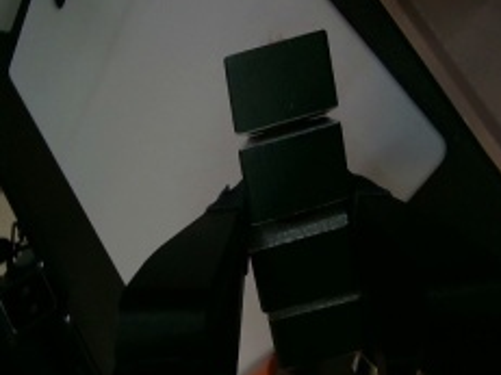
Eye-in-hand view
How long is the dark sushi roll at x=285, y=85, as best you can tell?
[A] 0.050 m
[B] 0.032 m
B
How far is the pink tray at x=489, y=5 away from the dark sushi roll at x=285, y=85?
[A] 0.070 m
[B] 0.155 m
B
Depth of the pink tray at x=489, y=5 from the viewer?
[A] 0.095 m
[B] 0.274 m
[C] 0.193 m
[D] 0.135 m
C
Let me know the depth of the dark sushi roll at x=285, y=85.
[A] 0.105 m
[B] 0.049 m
A
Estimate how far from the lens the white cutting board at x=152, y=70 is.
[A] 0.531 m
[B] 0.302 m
B
